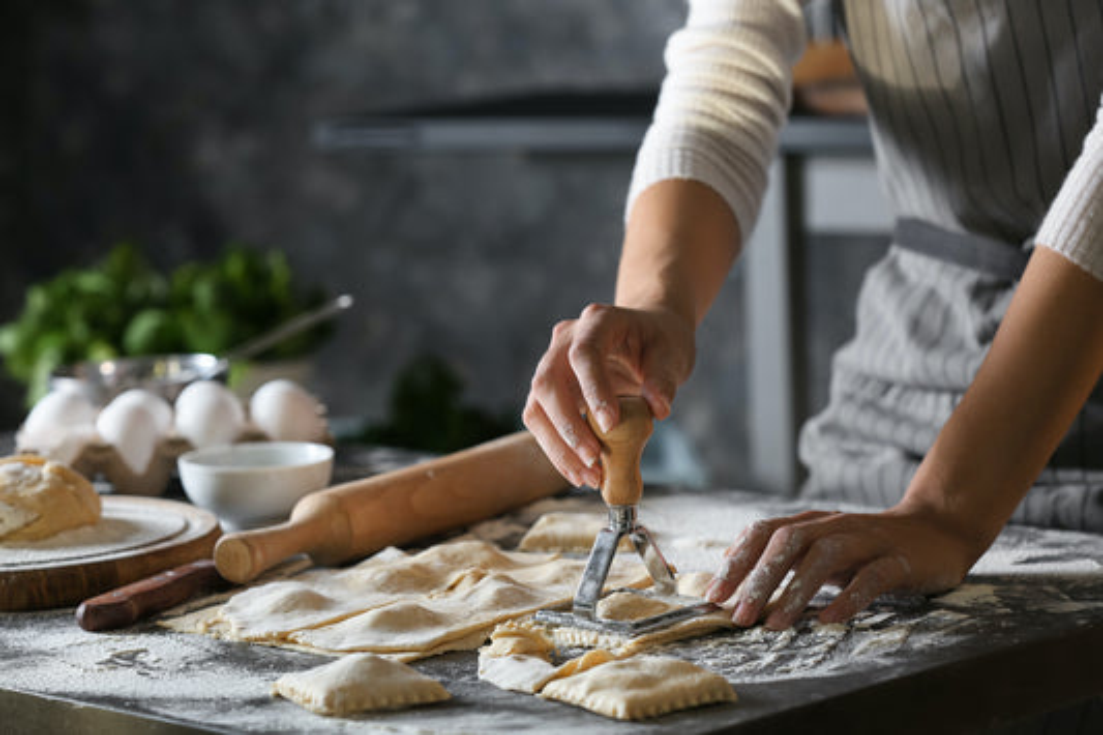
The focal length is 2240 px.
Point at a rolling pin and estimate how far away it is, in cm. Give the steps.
Pixel: (398, 506)
Endpoints: (216, 564), (551, 464)
Size in pixels = √((551 - 216)² + (564 - 464)²) = 350 px
True size ≈ 19.0 cm
Distance from the camera = focal length · true size / size in pixels = 2240 · 19.0 / 350 = 121.6 cm
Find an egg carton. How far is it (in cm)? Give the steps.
Pixel: (125, 473)
Endpoints: (21, 452), (332, 444)
Size in pixels = √((332 - 21)² + (452 - 444)²) = 311 px
True size ≈ 18.1 cm
Distance from the camera = focal length · true size / size in pixels = 2240 · 18.1 / 311 = 130.4 cm
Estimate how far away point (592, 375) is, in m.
1.061
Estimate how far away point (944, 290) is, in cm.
131.8
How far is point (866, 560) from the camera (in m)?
1.066
